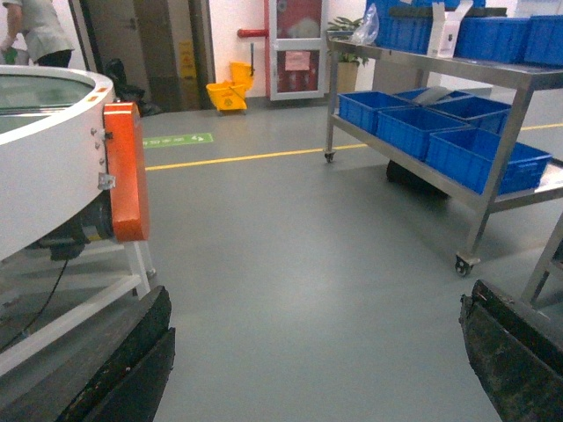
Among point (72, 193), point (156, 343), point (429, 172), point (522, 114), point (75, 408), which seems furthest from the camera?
point (429, 172)

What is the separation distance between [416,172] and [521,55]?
2.194 ft

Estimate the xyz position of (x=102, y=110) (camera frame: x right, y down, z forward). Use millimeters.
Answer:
(-561, -331, 1064)

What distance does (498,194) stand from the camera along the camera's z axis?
1523mm

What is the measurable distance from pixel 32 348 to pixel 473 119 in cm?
228.6

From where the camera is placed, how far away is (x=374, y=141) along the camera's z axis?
2.181 metres

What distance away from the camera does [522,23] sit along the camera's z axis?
146.6cm

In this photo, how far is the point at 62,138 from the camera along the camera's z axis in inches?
34.20

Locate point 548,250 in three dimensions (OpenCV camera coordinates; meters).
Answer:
(0.966, 0.113, 1.321)

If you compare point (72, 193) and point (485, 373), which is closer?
point (485, 373)

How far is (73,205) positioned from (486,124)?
2168 millimetres

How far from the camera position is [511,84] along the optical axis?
128.1cm

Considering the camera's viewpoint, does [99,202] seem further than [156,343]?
Yes

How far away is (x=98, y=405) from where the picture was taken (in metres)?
0.068

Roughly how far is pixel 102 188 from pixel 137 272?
1.457ft

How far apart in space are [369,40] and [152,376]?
2421mm

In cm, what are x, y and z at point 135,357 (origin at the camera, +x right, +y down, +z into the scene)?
(-3.5, 3.1, 8.0)

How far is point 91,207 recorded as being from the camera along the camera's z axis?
1.057 m

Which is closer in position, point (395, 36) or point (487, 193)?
point (487, 193)

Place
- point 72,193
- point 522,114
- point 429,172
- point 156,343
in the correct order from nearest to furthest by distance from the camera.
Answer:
point 156,343 → point 72,193 → point 522,114 → point 429,172

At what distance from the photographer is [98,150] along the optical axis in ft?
3.342

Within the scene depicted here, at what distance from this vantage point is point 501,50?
1592 mm

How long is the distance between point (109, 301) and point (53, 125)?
27.42 inches
